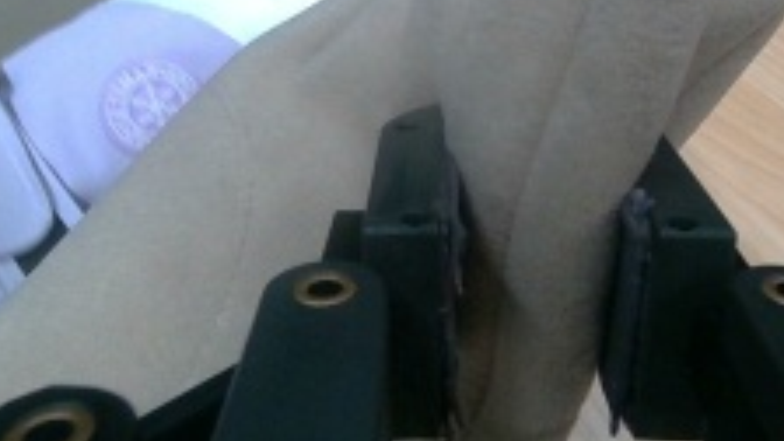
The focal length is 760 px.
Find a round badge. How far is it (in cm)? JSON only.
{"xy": [148, 89], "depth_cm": 22.1}
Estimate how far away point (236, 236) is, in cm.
11.0
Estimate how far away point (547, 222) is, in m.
0.09
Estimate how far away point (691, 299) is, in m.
0.08
